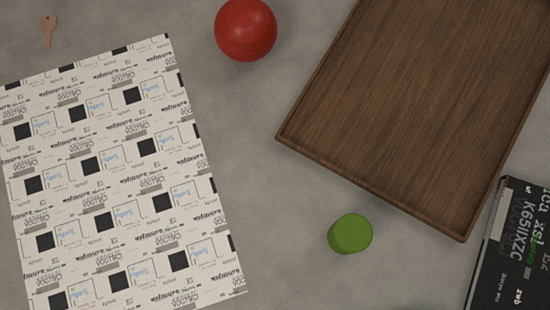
Operator: dist the ball at [245, 29] to the key at [48, 27] (mm)? A rough figure will do.
Robot: Roughly 242 millimeters
Operator: Looking at this photo, is the key at [48, 27] or the cylinder at [350, 234] farther from where the picture was taken?
Robot: The key
Operator: For this image, is pixel [69, 174] less than 1000 millimeters away from the camera? Answer yes or no.
Robot: Yes
Operator: Give the 3D distance separating pixel [398, 222] and the cylinder at [350, 234]. (in mm) A rough figure will do.
Robot: Roughly 88 millimeters
Operator: What's the camera's distance to the ball at [245, 29] (mm)? A rough figure will do.
Robot: Roughly 428 millimeters
Operator: Where along the depth axis is pixel [427, 131], counting from the camera (mm)? A rough figure will do.
Robot: Roughly 461 millimeters
